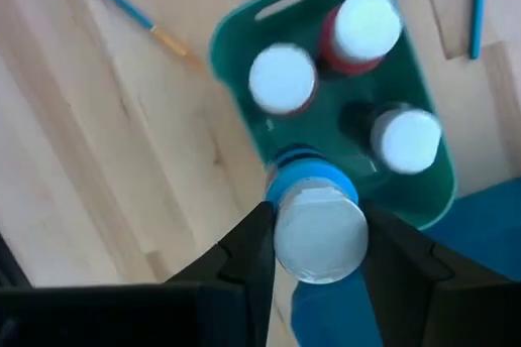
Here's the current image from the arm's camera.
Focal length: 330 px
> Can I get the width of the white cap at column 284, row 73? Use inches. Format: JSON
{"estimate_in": 1.1}
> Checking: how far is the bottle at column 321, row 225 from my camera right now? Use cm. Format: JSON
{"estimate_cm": 9.1}
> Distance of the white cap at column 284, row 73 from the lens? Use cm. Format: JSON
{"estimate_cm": 13.5}
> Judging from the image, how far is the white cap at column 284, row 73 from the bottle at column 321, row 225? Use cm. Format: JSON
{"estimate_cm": 7.1}
